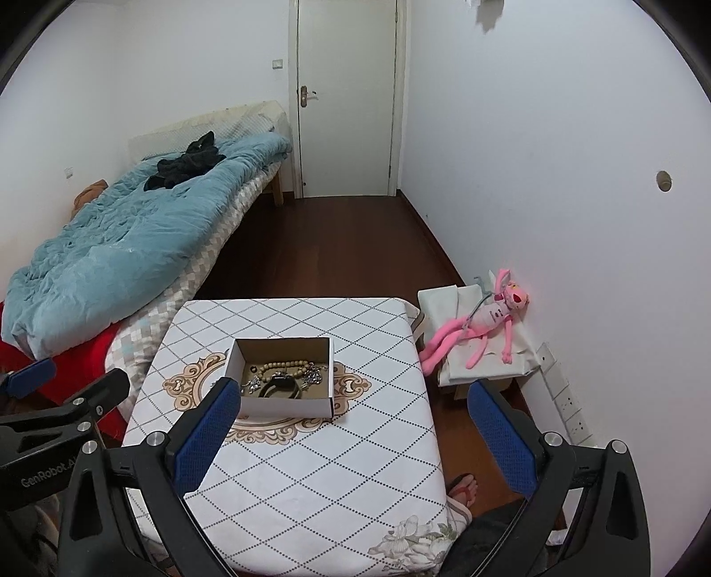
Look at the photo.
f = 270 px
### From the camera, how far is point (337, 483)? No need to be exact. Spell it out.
Thirteen inches.

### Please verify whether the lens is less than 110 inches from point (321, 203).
Yep.

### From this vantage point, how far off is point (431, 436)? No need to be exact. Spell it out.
Fifteen inches.

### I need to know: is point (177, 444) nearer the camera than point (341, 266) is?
Yep.

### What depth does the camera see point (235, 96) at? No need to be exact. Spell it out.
Sixty-two inches.

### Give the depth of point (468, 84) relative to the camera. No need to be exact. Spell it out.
Thirty-four inches.

